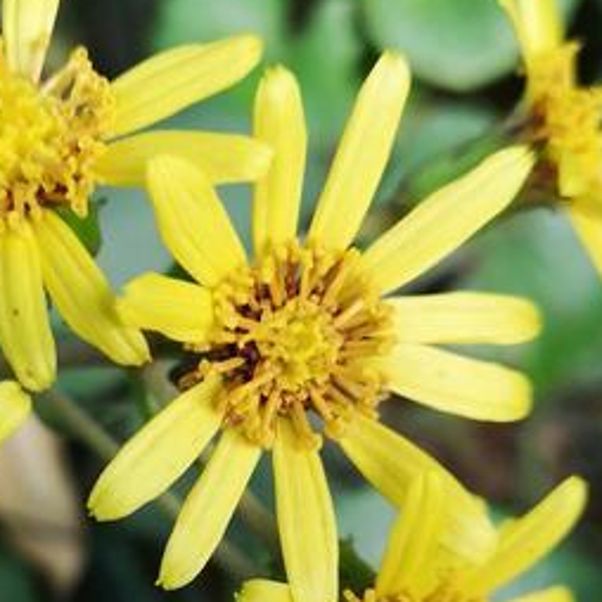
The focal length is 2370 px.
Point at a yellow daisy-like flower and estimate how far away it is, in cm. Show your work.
Pixel: (314, 337)
Endpoints: (181, 584), (408, 72)
Apparent size = √((408 - 181)² + (584 - 72)²) = 560 px
Real size ≈ 4.8 cm
Distance = focal length · real size / apparent size = 2370 · 4.8 / 560 = 20.3 cm
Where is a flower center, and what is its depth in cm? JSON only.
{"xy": [8, 143], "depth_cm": 20.6}
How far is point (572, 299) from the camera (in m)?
0.293
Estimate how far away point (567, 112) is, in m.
0.227
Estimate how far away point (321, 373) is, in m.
0.204
